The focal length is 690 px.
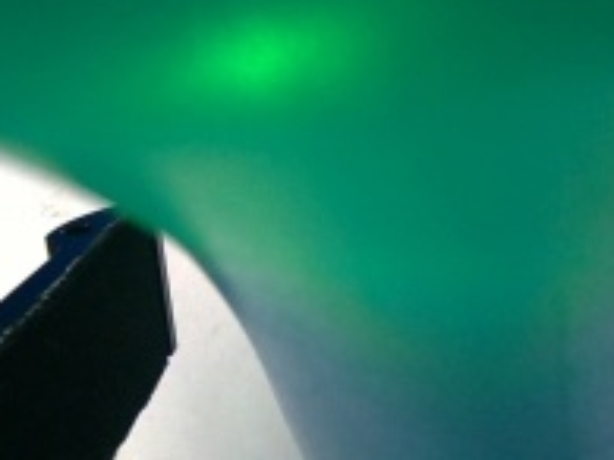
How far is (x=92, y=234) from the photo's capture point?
89mm

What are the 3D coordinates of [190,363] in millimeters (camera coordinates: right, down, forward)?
(-28, 33, 181)

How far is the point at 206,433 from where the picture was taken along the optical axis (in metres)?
0.168

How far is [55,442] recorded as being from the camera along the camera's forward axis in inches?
3.00

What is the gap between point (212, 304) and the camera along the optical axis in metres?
0.191

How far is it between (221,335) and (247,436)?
29 mm

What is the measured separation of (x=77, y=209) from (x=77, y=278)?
0.513 feet

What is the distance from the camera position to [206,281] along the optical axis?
0.196 m

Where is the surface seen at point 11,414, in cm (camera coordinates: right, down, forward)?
(-2.7, 1.7, 7.0)

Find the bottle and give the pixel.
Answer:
(483, 278)

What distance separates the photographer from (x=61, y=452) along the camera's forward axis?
0.077m

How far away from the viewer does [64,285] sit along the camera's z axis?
0.259 ft

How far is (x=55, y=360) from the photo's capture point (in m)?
0.077
